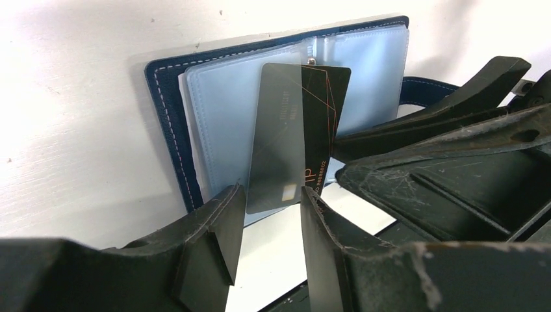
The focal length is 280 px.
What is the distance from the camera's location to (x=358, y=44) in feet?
0.511

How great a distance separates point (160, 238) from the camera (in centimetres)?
7.7

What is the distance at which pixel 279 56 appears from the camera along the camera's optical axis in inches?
5.24

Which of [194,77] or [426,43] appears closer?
[194,77]

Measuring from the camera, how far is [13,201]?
10.4 cm

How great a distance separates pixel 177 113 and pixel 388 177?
10.3 cm

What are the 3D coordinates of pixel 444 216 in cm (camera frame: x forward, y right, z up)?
(14.1, 8.4, -2.9)

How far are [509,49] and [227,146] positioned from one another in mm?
315

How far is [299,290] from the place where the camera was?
0.241 m

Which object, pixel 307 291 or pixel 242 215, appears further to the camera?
pixel 307 291

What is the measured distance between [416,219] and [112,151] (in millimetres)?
146

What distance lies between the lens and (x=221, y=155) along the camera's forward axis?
0.447 feet

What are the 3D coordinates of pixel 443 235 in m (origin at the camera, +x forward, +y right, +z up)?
(0.145, 0.085, -0.039)

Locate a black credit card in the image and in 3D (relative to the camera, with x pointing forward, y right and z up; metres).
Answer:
(292,130), at (0.150, 0.007, 0.015)

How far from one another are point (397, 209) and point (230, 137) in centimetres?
9.1

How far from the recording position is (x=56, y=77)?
0.318ft

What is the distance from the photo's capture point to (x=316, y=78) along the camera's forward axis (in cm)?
14.4

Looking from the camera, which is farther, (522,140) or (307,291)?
(307,291)
